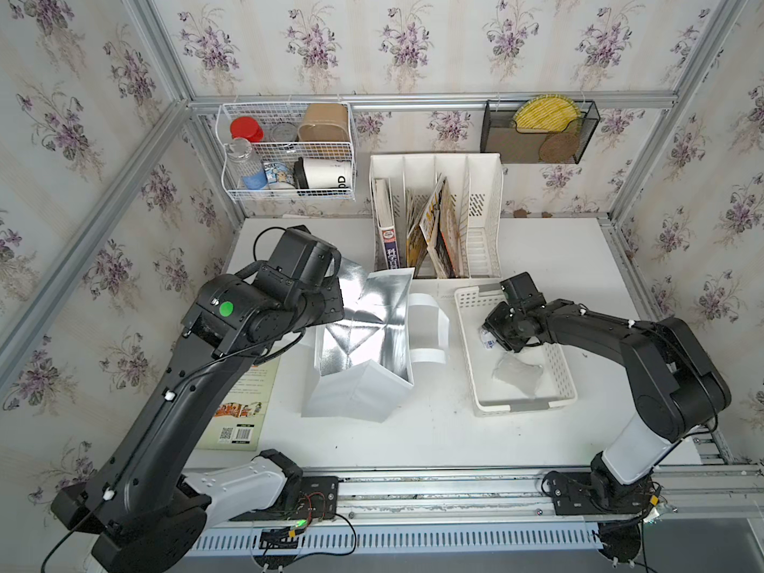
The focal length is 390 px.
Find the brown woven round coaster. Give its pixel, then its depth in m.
(561, 146), 0.983 m
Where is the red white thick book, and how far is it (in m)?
(387, 229), 0.863 m
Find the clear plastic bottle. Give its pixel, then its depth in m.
(249, 170), 0.929 m
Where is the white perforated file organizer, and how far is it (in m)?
(435, 212), 0.956 m
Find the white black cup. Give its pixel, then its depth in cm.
(311, 173), 95.1 cm
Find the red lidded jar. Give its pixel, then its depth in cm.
(246, 127), 93.1 cm
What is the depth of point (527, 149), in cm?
98.9
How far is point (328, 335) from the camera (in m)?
0.91
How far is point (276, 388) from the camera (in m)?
0.89
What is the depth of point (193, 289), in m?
1.01
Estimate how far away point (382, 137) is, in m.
1.07
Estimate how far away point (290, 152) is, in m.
0.96
